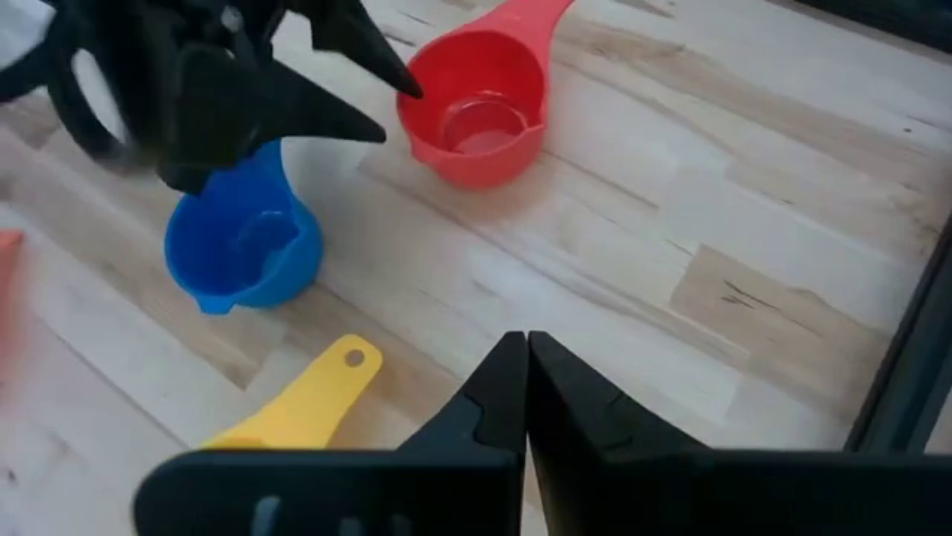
[request] If I poke the right side of the blue cup at (243, 233), as seen in the image, does it move closer to the red cup at (473, 124)?
[reply] no
[request] Would moving the blue cup at (243, 233) a bit to the left, as the camera sees it, bring it sideways closer to the red cup at (473, 124)?
[reply] no
